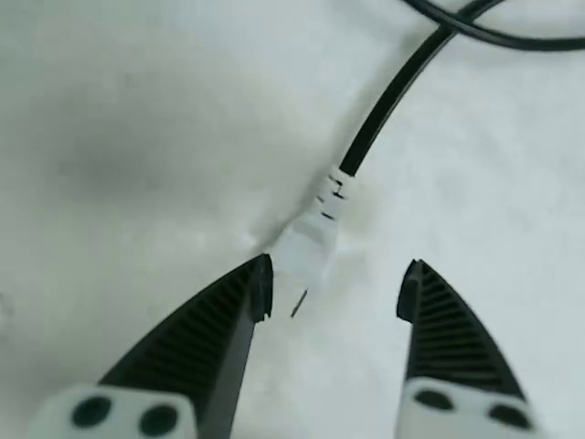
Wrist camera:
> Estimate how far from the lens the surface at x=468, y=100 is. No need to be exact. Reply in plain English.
13cm, roughly.
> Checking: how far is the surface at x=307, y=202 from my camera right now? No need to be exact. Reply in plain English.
Maybe 14cm.
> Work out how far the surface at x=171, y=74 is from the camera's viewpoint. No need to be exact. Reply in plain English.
About 12cm from the camera.
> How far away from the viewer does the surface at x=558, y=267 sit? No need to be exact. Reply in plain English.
Roughly 16cm from the viewpoint.
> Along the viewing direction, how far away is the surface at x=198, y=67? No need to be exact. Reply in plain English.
It's 12cm away.
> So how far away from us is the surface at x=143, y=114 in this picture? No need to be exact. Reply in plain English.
Roughly 13cm from the viewpoint.
